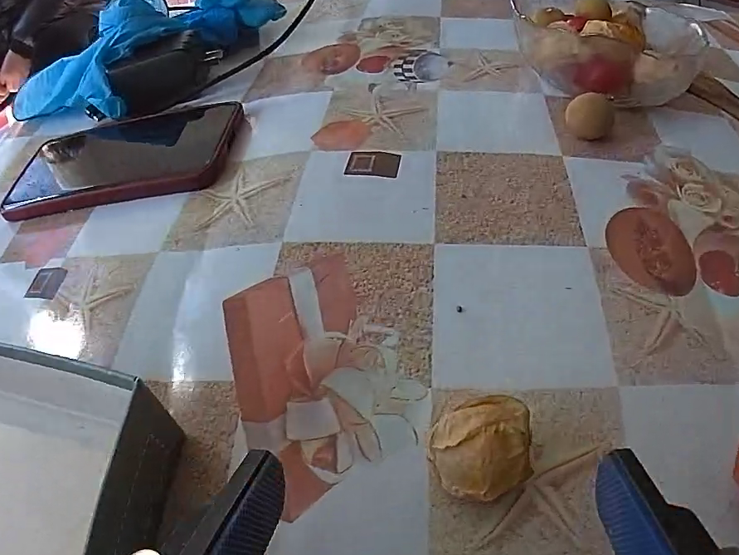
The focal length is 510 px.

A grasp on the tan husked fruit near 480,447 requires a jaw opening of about 0.028 m.
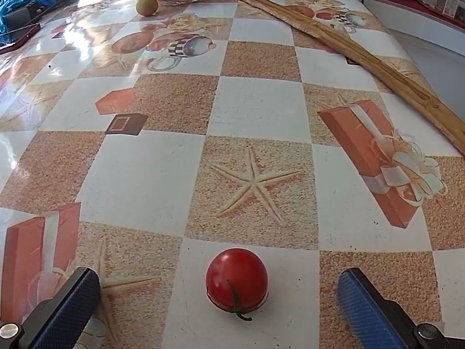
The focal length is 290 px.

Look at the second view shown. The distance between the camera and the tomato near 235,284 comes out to 0.097 m.
